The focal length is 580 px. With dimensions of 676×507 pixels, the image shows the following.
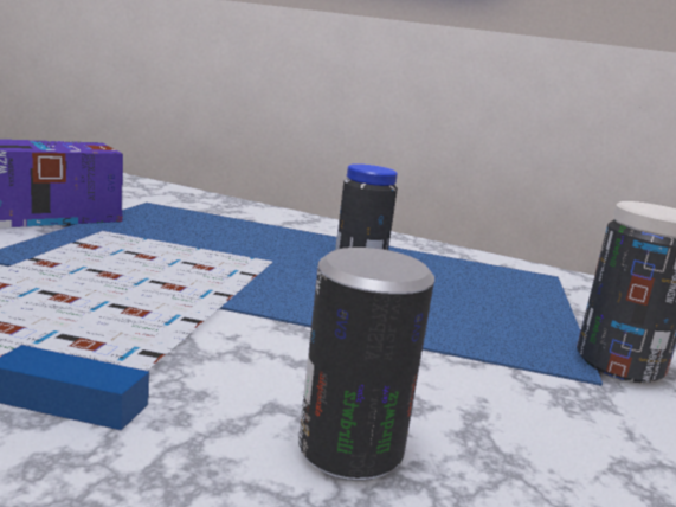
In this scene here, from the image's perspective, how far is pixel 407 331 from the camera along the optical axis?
1.000 feet

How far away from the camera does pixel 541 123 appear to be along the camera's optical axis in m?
0.970

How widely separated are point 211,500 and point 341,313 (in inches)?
4.66

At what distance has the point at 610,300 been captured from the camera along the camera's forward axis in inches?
18.52

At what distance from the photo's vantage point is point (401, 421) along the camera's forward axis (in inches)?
12.88

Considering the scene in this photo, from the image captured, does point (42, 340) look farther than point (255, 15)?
No

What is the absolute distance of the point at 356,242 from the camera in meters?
0.697

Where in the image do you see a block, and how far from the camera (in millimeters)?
(68, 386), 356 millimeters

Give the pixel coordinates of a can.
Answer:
(364,361)

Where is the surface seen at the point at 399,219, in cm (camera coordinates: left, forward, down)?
(-12.1, 111.2, -6.5)

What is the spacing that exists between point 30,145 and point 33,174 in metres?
0.049

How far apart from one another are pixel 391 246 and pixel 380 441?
1.596ft

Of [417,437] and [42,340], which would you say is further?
[42,340]

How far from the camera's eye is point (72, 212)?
719 mm

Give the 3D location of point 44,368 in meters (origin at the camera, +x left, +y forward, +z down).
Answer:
(0.177, 0.367, 0.070)

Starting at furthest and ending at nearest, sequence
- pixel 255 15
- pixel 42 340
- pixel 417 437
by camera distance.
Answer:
pixel 255 15
pixel 42 340
pixel 417 437

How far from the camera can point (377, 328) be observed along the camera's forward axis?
0.299 metres

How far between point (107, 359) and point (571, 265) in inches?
32.43

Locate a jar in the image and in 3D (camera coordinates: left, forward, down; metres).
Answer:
(642, 290), at (-0.248, 0.451, 0.031)

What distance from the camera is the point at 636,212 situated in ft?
1.475

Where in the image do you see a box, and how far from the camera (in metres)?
(39, 183), 0.688 metres
